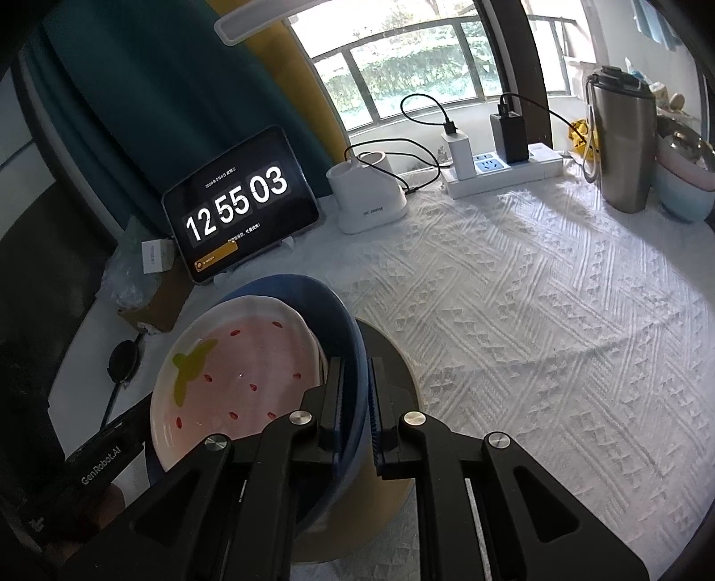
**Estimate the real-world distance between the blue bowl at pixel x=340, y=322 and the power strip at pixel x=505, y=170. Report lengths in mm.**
320 millimetres.

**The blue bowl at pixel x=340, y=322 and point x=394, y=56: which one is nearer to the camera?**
The blue bowl at pixel x=340, y=322.

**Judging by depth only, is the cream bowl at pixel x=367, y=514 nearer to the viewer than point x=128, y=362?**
Yep.

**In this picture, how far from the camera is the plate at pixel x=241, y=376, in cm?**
15.7 centimetres.

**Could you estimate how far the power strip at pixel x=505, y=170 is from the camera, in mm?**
298 millimetres.

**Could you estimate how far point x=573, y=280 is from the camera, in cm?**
18.9 centimetres.

